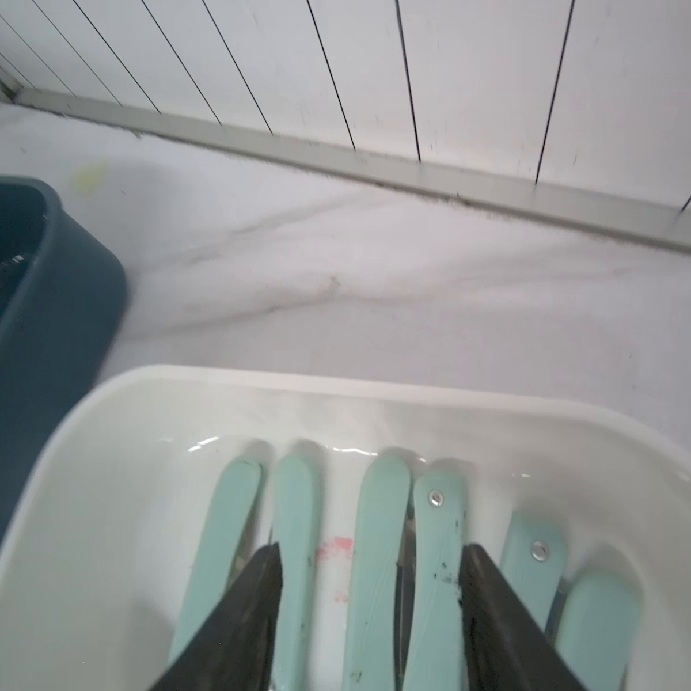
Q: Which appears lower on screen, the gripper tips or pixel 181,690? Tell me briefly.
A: Pixel 181,690 is lower in the photo.
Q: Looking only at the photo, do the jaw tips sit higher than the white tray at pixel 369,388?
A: No.
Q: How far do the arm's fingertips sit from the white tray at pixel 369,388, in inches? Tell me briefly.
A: Close to 2.2 inches.
